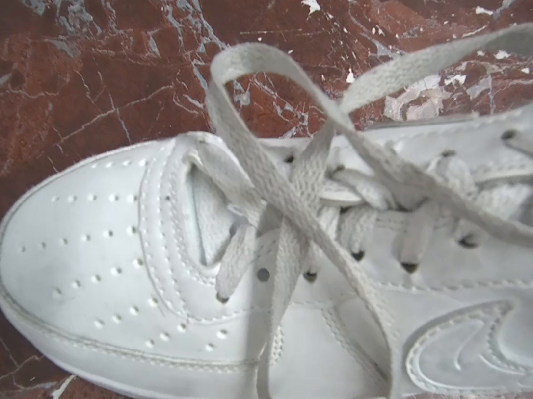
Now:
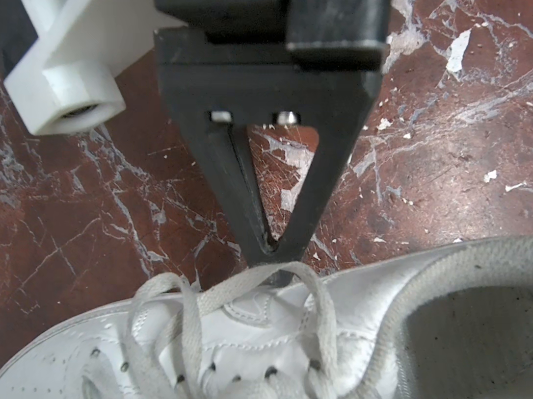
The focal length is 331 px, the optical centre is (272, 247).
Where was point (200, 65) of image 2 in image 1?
moved
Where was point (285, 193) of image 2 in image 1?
[390, 100]
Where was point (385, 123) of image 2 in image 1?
[503, 53]
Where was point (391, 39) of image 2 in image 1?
out of view
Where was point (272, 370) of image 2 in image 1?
[509, 134]
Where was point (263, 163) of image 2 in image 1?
[368, 66]
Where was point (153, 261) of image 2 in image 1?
hidden
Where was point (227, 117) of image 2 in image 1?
moved
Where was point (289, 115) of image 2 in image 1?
moved
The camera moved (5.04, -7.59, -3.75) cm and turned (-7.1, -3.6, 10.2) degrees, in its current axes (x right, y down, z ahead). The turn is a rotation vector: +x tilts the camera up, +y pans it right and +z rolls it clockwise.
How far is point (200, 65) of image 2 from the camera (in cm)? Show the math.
In image 1: it moved, so can't triangulate
Estimated depth ≈ 9.5 cm
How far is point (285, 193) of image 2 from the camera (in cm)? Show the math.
In image 1: (390, 100)
Lens distortion: small, but non-square pixels can throw off triangulation
Estimated depth ≈ 20.2 cm
